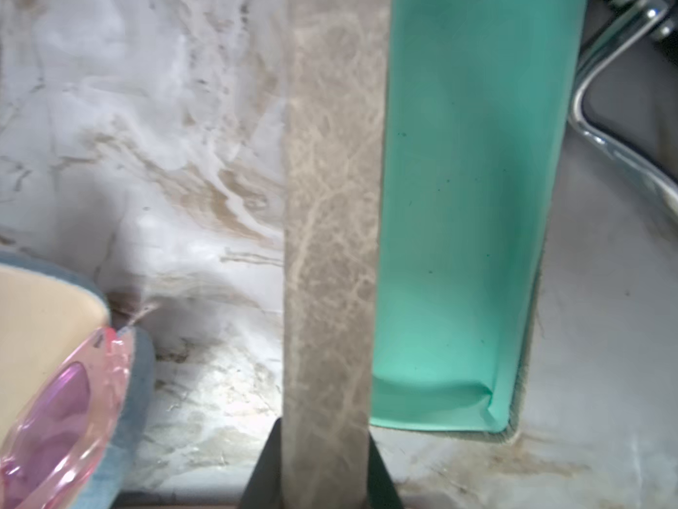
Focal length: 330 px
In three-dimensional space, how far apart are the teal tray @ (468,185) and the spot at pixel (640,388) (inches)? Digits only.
4.5
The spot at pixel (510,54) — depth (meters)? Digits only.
0.126
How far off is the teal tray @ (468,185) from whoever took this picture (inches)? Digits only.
5.3
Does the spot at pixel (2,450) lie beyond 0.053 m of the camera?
yes
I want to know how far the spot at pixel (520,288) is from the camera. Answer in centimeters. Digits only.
14.3
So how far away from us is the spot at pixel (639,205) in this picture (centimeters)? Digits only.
14.0
